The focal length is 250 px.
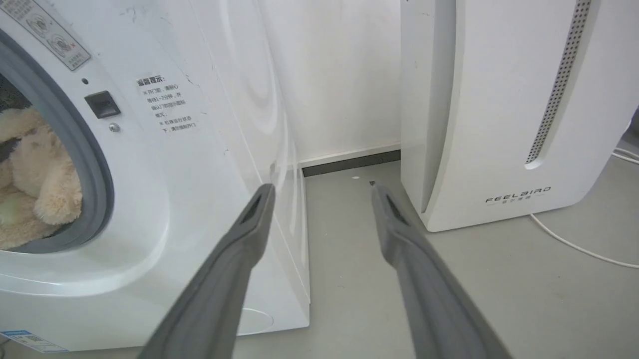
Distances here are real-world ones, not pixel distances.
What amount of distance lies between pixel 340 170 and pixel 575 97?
635 millimetres

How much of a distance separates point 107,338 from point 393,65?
0.92m

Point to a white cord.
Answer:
(573, 245)

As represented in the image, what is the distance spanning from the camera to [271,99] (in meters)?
0.52

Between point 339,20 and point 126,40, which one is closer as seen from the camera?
point 126,40

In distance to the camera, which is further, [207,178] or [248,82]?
[248,82]

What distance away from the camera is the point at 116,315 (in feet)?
1.30

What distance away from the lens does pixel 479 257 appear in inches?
21.13

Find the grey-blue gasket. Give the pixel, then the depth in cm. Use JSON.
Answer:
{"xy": [95, 189], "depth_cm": 26.8}

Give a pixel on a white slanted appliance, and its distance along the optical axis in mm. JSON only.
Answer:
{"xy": [499, 100], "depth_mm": 384}

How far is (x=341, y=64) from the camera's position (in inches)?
26.96

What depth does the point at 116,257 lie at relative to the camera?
0.34 metres

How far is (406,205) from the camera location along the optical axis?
0.69 metres

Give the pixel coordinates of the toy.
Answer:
[40,185]

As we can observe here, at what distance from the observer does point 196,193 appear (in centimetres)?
25.6

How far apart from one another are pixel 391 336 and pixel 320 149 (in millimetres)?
575

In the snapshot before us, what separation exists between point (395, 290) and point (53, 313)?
2.064 feet

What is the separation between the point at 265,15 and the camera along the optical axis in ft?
2.01

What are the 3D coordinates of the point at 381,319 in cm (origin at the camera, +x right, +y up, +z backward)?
(12.4, -27.9, -47.9)

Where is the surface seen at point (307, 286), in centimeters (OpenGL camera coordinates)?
(-2.2, -23.0, -51.9)

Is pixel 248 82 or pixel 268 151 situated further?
pixel 268 151
